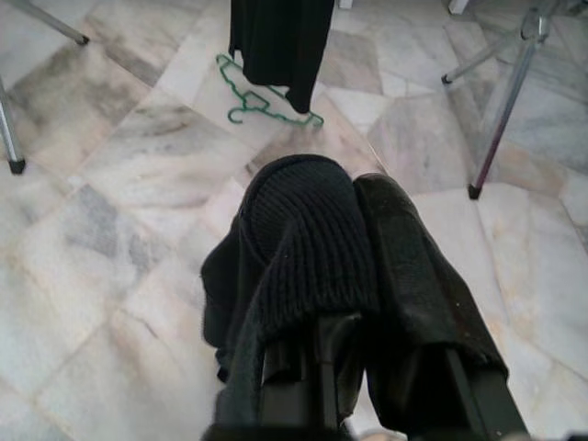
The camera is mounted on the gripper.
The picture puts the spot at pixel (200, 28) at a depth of 110.9 cm.
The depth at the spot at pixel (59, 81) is 96.2 cm.
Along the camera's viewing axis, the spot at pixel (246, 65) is 77.7 cm out.
